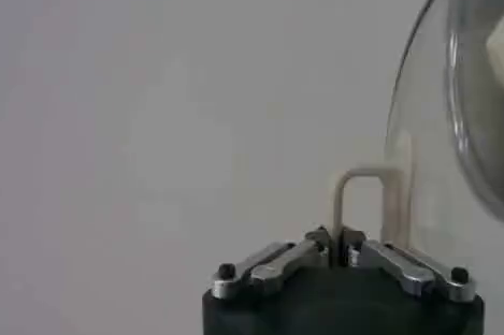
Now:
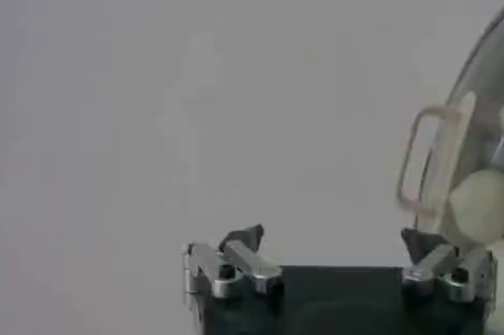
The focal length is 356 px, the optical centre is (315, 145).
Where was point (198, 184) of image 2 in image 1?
[192, 147]
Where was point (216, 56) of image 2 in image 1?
out of view
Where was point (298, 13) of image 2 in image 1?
out of view
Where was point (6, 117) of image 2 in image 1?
out of view
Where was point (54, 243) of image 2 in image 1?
[59, 251]
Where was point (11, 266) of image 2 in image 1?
[23, 286]
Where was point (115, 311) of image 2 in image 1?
[147, 303]
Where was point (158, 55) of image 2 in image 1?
[101, 13]
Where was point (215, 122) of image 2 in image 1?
[190, 73]
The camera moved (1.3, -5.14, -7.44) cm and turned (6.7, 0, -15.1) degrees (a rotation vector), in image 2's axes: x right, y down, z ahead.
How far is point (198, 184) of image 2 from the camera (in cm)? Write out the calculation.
In image 1: (192, 147)
Lens distortion: small
Without the rotation = (192, 147) rotated by (-6.7, 0, 15.1) degrees = (190, 156)
Parallax in y = 156 − 184 = -28 px
Pixels from centre = 156 − 145 = 11 px
Depth = (focal length × move down − pixels from centre × move ahead) / parallax = (356 × (-5.14) − 11 × (-7.44)) / (-28) = (-1829.84 − (-81.84)) / (-28) = -1748 / (-28) = 62.4 cm
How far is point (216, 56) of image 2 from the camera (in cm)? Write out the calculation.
In image 1: out of view, so can't triangulate
Estimated depth ≈ 61.6 cm
